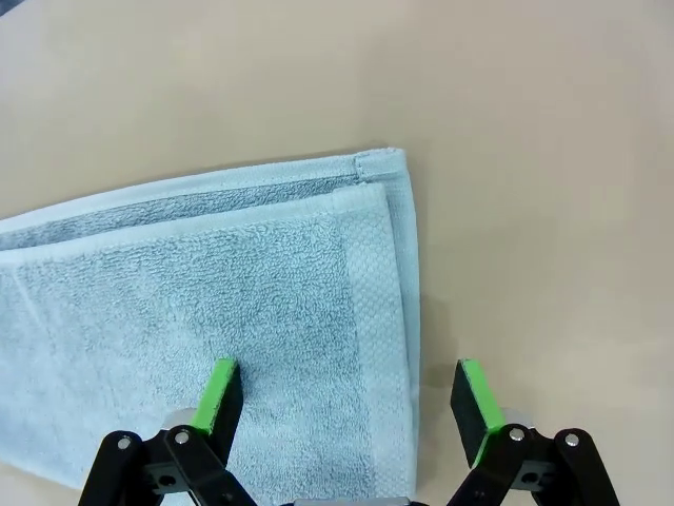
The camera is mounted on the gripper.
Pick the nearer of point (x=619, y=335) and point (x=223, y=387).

Point (x=223, y=387)

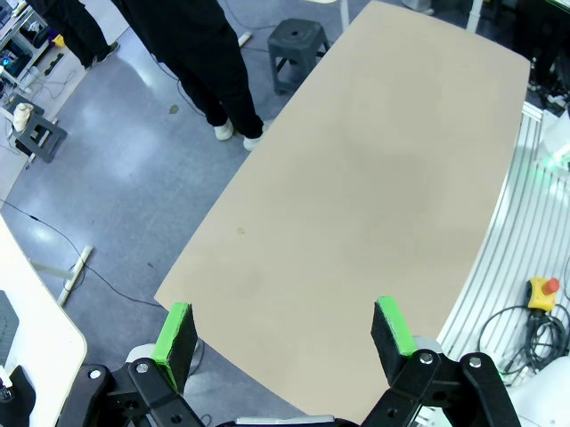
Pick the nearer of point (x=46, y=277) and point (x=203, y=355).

Point (x=203, y=355)

